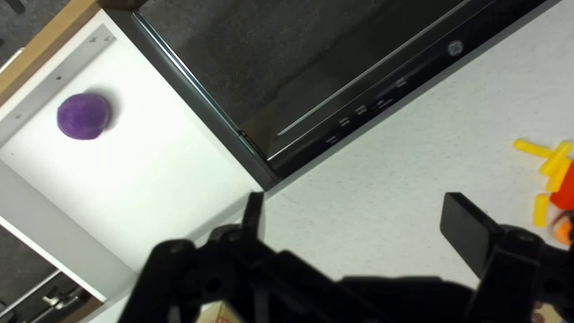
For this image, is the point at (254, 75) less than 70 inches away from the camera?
yes

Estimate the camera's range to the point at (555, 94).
16.9 inches from the camera.

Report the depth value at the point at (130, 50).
The depth is 18.4 inches.

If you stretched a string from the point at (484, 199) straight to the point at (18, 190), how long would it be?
Just about 31.4 inches.

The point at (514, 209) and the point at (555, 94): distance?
6.7 inches

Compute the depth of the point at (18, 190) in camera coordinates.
About 23.9 inches from the camera.

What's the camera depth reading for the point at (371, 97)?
The point at (371, 97) sits about 19.7 inches away.

